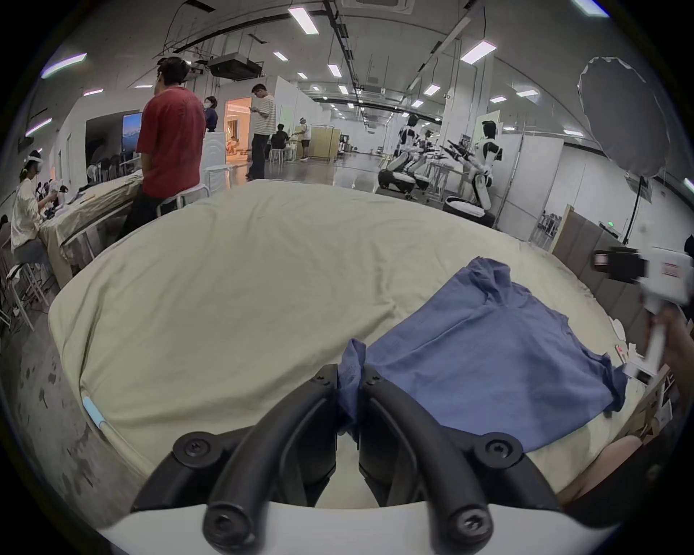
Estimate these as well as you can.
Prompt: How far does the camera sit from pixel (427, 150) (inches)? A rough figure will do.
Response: It's about 125 inches away.

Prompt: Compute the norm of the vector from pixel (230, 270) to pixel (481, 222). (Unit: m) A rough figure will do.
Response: 2.84 metres or so.

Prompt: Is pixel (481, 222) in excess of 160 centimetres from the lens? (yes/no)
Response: yes

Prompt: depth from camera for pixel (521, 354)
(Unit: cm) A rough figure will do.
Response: I'd say 25 centimetres.

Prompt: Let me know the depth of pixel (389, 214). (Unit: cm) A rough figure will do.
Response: The camera is 71 centimetres from pixel (389, 214).

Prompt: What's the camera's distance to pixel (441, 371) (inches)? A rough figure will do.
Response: Roughly 9 inches.

